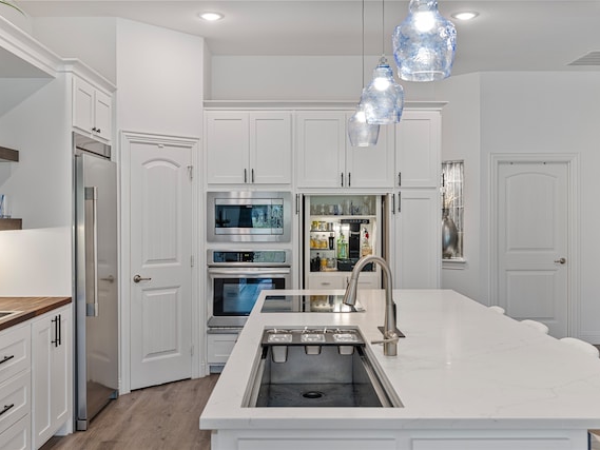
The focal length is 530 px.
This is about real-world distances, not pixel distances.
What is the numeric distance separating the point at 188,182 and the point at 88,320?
4.85 feet

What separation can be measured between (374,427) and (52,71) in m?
2.91

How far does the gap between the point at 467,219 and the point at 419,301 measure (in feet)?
9.07

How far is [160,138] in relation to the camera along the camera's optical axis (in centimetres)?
422

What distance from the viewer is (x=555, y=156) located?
18.4 feet

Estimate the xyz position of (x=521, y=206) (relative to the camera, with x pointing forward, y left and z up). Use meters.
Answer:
(5.69, -2.39, 0.21)

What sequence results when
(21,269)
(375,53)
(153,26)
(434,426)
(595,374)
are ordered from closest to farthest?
(434,426)
(595,374)
(21,269)
(153,26)
(375,53)

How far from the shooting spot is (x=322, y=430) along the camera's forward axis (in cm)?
132

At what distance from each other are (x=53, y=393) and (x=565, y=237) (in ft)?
16.8

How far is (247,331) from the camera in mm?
2248

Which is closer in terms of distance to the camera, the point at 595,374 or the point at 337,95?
the point at 595,374

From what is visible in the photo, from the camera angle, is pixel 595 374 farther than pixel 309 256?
No

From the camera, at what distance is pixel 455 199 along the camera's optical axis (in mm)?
5580

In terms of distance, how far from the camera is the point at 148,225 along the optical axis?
13.6ft

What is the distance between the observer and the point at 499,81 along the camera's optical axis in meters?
5.49

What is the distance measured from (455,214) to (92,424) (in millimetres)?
3952

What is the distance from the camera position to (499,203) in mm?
5650

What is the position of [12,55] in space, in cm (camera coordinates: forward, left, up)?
(280, 153, 90)

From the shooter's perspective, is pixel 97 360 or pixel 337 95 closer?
pixel 97 360

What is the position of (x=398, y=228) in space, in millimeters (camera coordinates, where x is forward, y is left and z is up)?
(4636, -865, -28)

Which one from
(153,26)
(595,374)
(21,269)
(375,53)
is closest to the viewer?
(595,374)

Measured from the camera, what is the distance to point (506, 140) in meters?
5.56

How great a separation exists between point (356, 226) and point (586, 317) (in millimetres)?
2853
